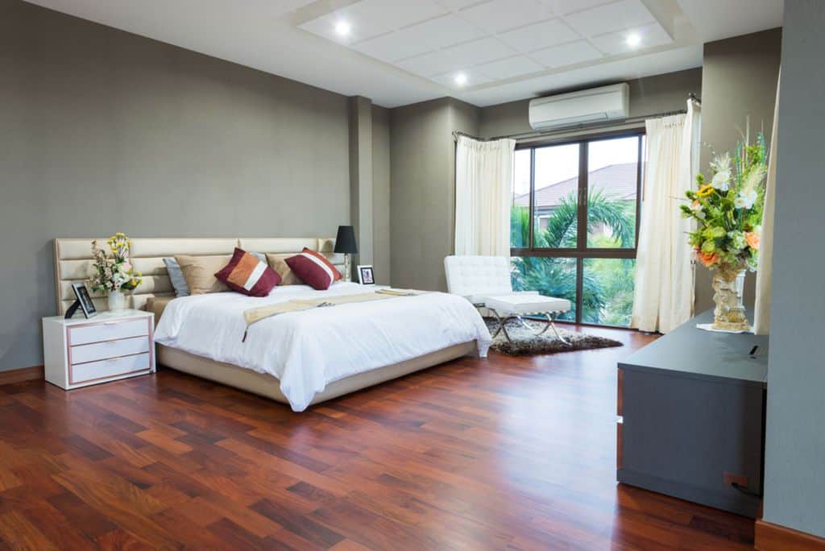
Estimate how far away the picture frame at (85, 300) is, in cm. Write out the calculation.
Endpoints: (76, 282), (91, 317)
Real size ≈ 27.6 cm
Apparent size = √((91 - 76)² + (317 - 282)²) = 38 px
Focal length ≈ 510 px
Distance from the camera = focal length × real size / apparent size = 510 × 27.6 / 38 = 370.4 cm
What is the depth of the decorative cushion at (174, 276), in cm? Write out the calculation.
Endpoints: (169, 257), (183, 296)
Real size ≈ 35.3 cm
Apparent size = √((183 - 169)² + (296 - 257)²) = 41 px
Distance from the camera = focal length × real size / apparent size = 510 × 35.3 / 41 = 439.1 cm
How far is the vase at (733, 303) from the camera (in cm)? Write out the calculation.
Endpoints: (731, 269), (731, 331)
Real size ≈ 33.2 cm
Apparent size = 331 - 269 = 62 px
Distance from the camera = focal length × real size / apparent size = 510 × 33.2 / 62 = 273.1 cm
